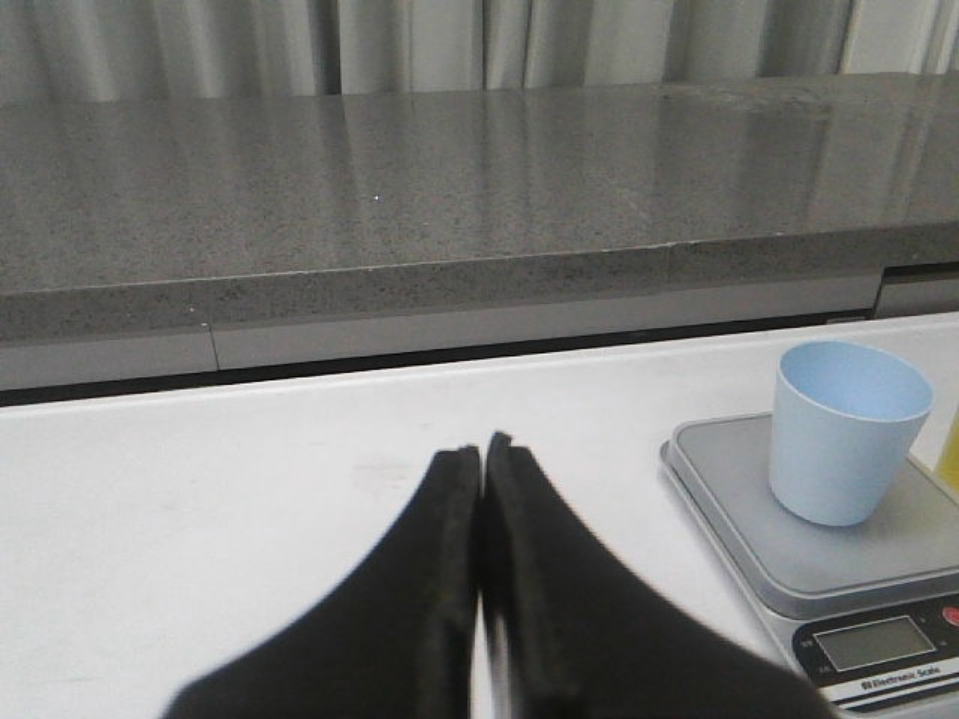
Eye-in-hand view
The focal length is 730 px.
Prompt: How long is the cup at [841, 456] at its longest point?
Response: 10.1 centimetres

Prompt: Need depth of the scale at [857, 602] from the camera.
Response: 37.4 centimetres

Prompt: Find the distance between the cup at [841, 456] and the scale at [857, 602].
Response: 7.4 centimetres

